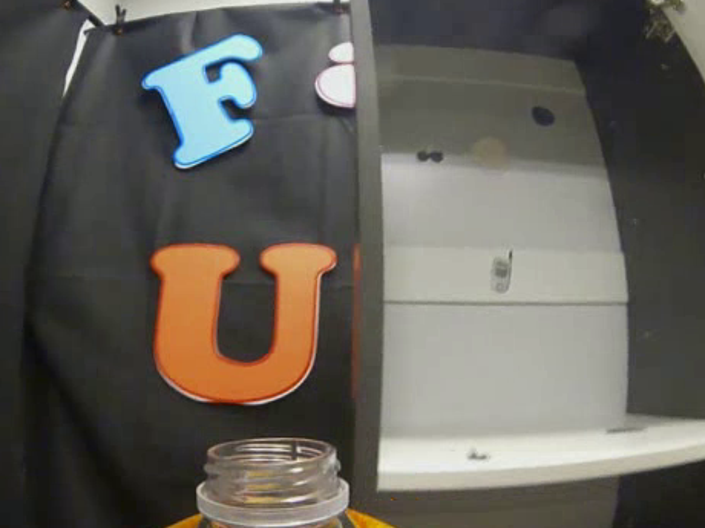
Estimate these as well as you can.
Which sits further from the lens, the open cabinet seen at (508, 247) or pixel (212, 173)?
pixel (212, 173)
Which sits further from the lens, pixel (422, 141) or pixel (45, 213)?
pixel (45, 213)
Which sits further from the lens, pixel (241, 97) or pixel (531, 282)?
pixel (241, 97)
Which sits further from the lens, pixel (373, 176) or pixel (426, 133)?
pixel (426, 133)
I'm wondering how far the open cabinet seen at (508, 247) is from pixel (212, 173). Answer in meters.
about 0.519 m
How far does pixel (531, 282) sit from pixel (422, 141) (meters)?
about 0.237 m
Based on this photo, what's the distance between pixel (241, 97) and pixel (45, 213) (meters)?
about 0.440 m
